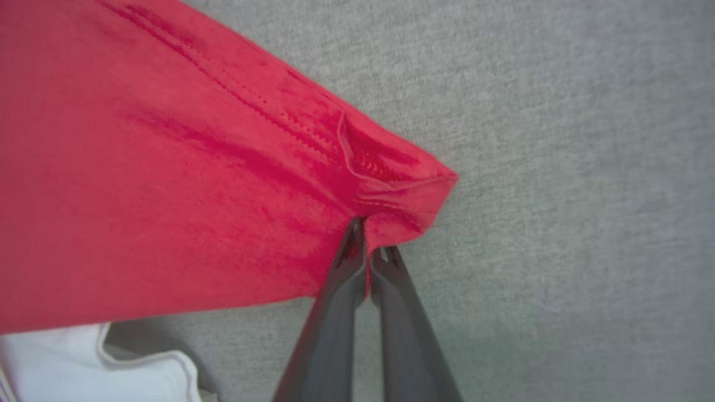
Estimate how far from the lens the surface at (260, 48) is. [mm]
91
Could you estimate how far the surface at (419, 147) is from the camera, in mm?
89
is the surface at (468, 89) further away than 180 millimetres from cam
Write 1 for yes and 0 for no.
0
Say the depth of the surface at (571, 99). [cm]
8.1
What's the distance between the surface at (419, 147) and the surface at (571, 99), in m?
0.048
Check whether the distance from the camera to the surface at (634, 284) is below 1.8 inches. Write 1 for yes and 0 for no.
0
